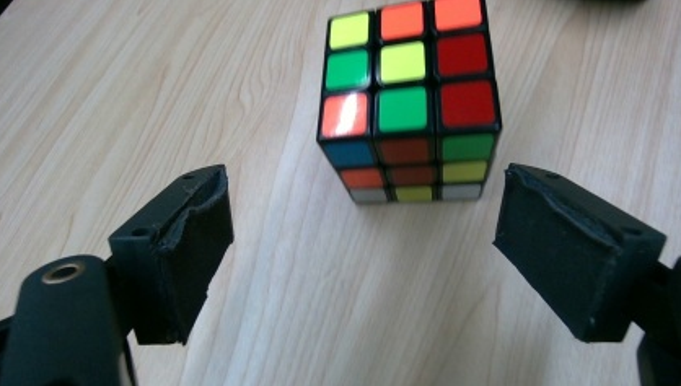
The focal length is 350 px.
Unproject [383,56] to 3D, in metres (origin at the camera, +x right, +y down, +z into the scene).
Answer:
(0.015, -0.047, 0.120)

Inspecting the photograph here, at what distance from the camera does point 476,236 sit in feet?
0.471

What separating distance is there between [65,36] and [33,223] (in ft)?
0.557

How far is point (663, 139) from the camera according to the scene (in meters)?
0.139

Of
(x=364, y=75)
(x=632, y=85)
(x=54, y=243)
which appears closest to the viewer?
(x=364, y=75)

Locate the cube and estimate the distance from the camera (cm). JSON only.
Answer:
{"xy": [408, 96], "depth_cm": 11.2}

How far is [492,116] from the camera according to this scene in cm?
10.3

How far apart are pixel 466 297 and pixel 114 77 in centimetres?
26.9

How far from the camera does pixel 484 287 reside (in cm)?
13.6

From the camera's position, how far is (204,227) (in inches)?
3.33

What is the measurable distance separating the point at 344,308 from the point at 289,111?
0.357ft

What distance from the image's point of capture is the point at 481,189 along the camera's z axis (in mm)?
141

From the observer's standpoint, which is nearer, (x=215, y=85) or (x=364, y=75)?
(x=364, y=75)

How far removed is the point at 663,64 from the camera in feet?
0.491

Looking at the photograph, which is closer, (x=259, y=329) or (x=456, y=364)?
(x=456, y=364)

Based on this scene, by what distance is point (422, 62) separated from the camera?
0.115m

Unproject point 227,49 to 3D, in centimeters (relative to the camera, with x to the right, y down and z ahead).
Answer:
(-7.4, -9.3, 22.9)

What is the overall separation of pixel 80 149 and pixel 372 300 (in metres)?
0.216
